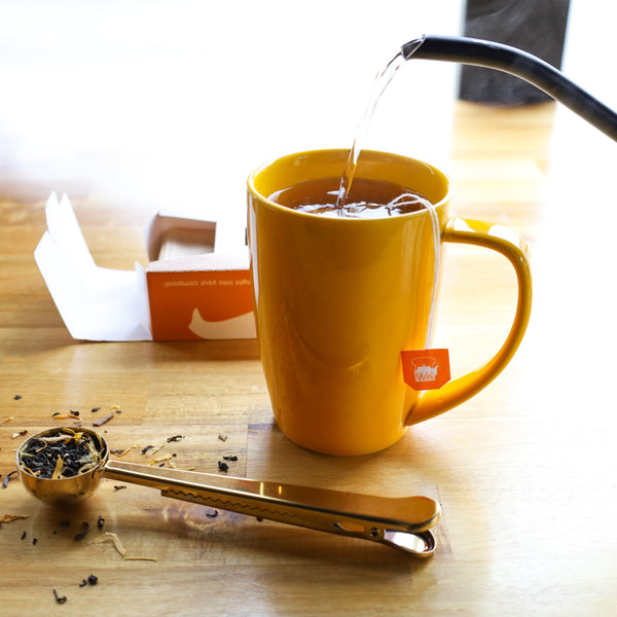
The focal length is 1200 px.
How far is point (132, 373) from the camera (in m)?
0.608
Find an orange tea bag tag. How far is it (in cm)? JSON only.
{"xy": [426, 368], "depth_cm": 52.6}
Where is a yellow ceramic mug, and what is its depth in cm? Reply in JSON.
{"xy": [357, 304], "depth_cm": 50.3}
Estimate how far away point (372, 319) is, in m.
0.507
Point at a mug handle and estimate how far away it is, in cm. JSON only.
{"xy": [518, 327], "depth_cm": 51.8}
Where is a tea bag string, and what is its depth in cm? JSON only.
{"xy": [435, 247], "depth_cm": 50.8}
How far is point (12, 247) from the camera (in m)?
0.726
